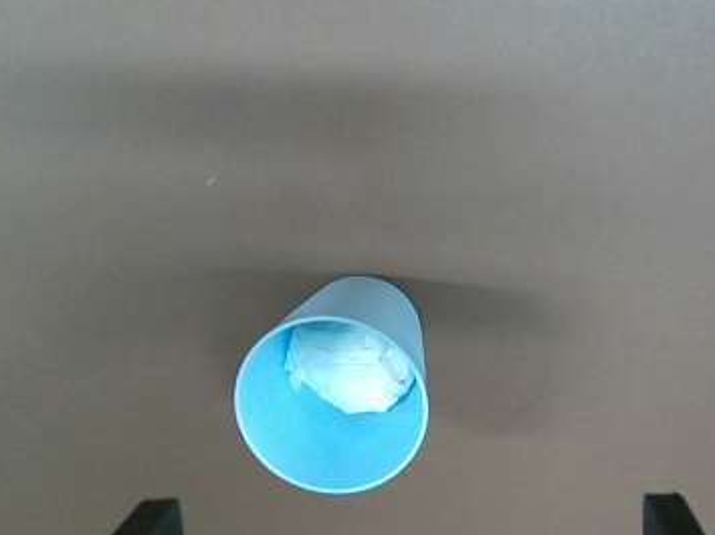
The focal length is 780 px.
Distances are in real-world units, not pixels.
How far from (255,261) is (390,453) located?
0.12 m

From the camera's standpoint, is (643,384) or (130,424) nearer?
(643,384)

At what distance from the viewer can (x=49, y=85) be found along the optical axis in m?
0.38

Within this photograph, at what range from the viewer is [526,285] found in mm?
367

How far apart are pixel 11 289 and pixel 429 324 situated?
208mm

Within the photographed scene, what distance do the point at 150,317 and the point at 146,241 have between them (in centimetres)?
4.0

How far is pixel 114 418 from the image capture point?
426 mm

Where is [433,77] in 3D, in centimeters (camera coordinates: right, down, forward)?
(3.4, -8.5, 34.5)

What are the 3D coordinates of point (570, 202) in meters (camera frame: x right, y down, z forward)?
(0.098, -0.030, 0.351)

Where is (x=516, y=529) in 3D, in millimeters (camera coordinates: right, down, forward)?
(83, 137, 409)

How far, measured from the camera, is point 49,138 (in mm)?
385

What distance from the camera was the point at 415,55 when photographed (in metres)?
0.34

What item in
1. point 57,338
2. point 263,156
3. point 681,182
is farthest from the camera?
point 57,338

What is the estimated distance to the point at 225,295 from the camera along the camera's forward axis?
0.40 meters

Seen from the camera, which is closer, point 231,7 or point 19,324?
point 231,7

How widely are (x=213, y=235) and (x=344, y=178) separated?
0.07m

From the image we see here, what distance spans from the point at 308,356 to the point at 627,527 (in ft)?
0.63

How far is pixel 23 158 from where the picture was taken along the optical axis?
0.39 m

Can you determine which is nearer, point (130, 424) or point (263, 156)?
point (263, 156)

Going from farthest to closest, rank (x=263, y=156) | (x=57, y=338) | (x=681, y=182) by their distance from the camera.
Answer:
(x=57, y=338) > (x=263, y=156) > (x=681, y=182)

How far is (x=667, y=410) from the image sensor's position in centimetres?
37.4

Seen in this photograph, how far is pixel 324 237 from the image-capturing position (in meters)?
0.38

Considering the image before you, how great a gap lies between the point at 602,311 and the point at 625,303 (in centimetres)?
1.1
